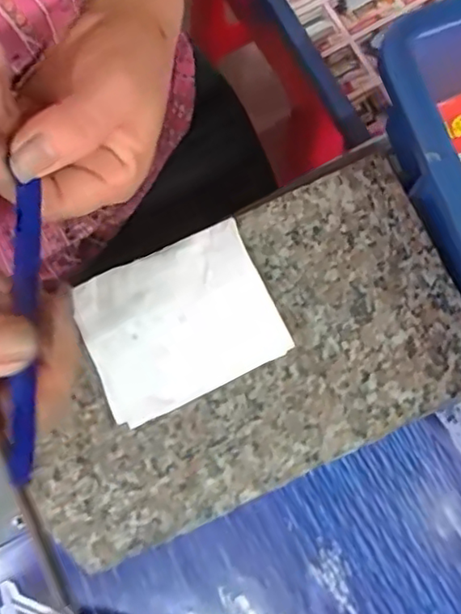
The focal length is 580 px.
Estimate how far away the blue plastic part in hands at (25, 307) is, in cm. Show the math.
Opposite edges: (29, 182), (19, 487)
Physical size ≈ 10.8 cm
Apparent size = sqrt((29 - 19)^2 + (487 - 182)^2) = 305 px
Depth = focal length * physical size / apparent size = 580 * 10.8 / 305 = 20.5 cm
